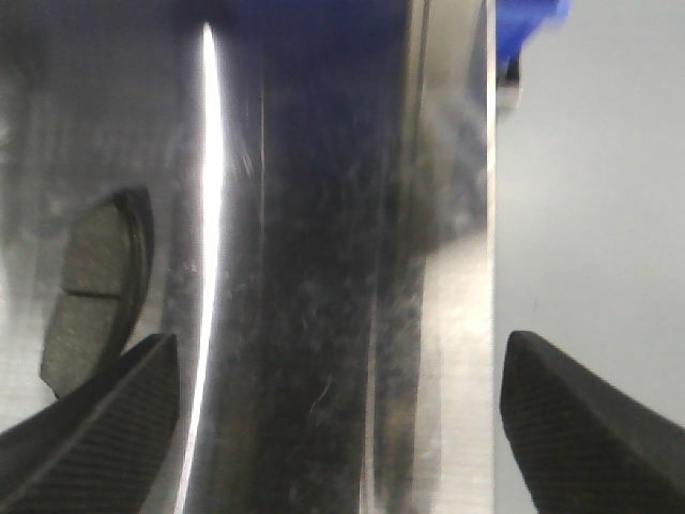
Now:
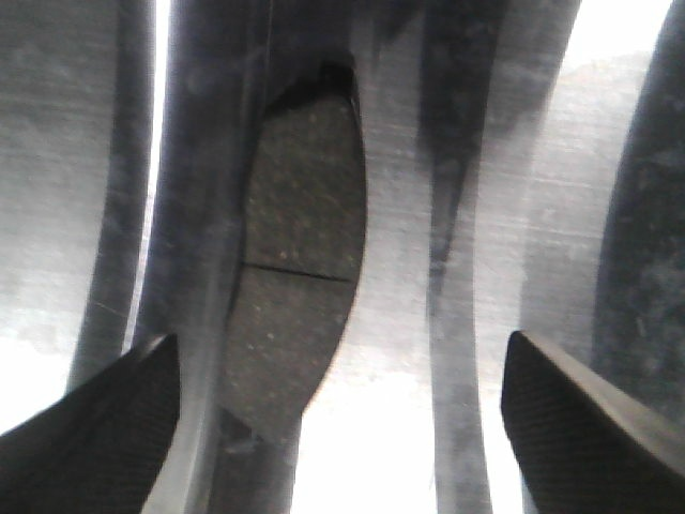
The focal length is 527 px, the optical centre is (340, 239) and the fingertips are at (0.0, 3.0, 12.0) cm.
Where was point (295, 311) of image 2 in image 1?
[86, 315]
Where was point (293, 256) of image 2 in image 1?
[86, 284]
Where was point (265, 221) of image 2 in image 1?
[73, 266]
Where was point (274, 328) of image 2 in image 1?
[73, 327]
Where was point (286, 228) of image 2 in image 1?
[83, 269]
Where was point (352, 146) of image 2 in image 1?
[118, 225]
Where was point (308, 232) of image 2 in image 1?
[95, 270]
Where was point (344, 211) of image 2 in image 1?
[113, 257]
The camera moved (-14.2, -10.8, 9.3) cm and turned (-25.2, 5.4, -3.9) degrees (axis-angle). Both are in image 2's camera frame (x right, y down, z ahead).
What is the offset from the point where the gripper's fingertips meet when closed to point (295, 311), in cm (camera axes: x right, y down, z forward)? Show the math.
In image 1: (86, 315)
Lens distortion: small
Without the rotation = (86, 315) rotated by (25.2, -5.4, 3.9) degrees = (11, 54)
Disparity in x = 11 - 295 = -284 px
Pixels from centre = 11 - 340 = -329 px
Depth = (focal length × move right - pixels from centre × move ahead) / disparity = (527 × (-14.2) - (-329) × 9.3) / (-284) = (-7483.4 - (-3059.7)) / (-284) = -4423.7 / (-284) = 15.6 cm
Right of the camera = (x - centre x) × depth / focal length = (295 - 340) × 15.6 / 527 = -1.3 cm
Down from the camera = (y - centre y) × depth / focal length = (311 - 239) × 15.6 / 527 = 2.1 cm
Offset = (right, down, depth) - fingertips = (-1.3, 2.1, 15.6) - (0.0, 3.0, 12.0) = (-1.3, -0.9, 3.6) cm
Between the fingers? no
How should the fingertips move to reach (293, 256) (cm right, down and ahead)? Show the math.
In image 1: (86, 284)
Lens distortion: small
Without the rotation = (86, 284) rotated by (25.2, -5.4, 3.9) degrees = (5, 17)
Disparity in x = 5 - 293 = -288 px
Pixels from centre = 5 - 340 = -335 px
Depth = (focal length × move right - pixels from centre × move ahead) / disparity = (527 × (-14.2) - (-335) × 9.3) / (-288) = (-7483.4 - (-3115.5)) / (-288) = -4367.9 / (-288) = 15.2 cm
Right of the camera = (x - centre x) × depth / focal length = (293 - 340) × 15.2 / 527 = -1.4 cm
Down from the camera = (y - centre y) × depth / focal length = (256 - 239) × 15.2 / 527 = 0.5 cm
Offset = (right, down, depth) - fingertips = (-1.4, 0.5, 15.2) - (0.0, 3.0, 12.0) = (-1.4, -2.5, 3.2) cm
Between the fingers? no
